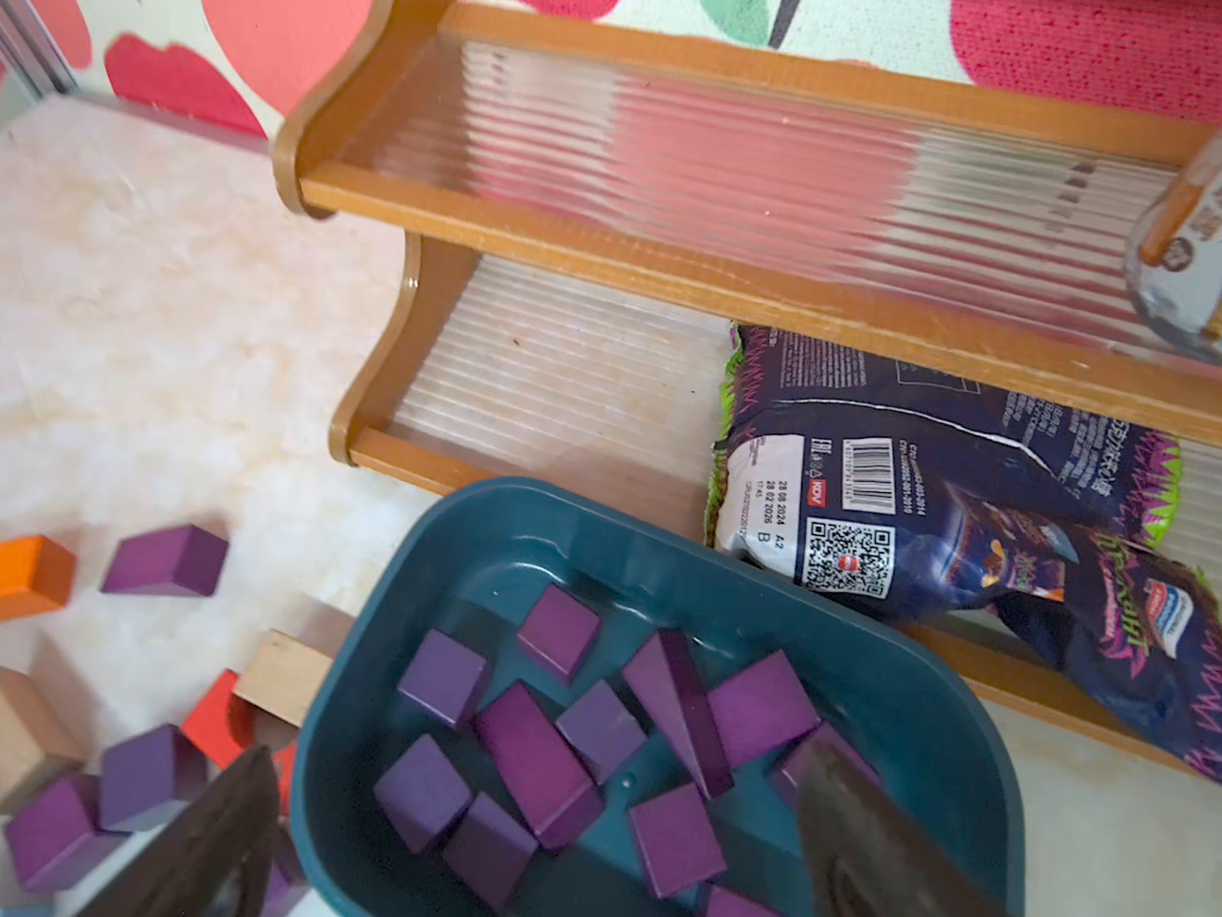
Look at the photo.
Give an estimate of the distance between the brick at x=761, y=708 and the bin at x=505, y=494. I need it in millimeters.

139 millimeters

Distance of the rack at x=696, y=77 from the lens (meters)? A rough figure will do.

0.29 meters

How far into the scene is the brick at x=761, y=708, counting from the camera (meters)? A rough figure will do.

0.27 meters

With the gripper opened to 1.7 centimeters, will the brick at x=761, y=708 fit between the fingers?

no

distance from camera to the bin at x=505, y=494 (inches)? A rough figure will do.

11 inches

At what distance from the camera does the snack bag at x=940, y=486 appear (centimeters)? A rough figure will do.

26 centimeters

